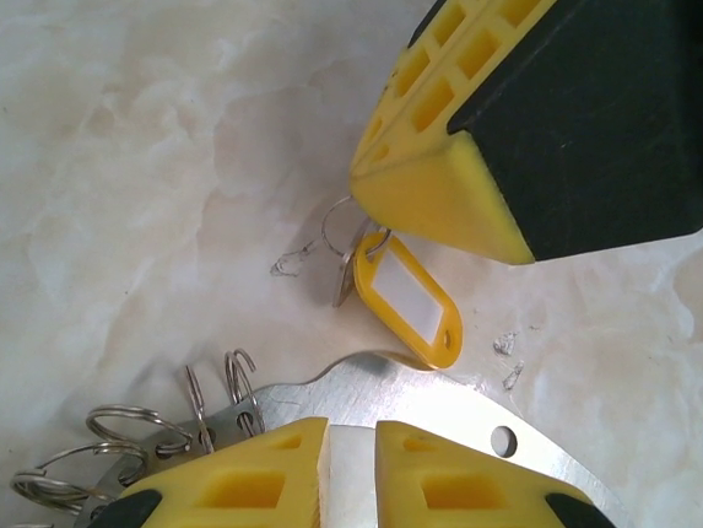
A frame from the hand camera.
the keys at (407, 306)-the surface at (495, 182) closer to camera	the surface at (495, 182)
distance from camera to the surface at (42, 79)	13.5 centimetres
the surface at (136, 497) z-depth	6.3 centimetres
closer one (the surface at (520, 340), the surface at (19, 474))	the surface at (19, 474)
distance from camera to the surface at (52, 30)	14.1 centimetres
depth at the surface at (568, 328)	16.4 centimetres
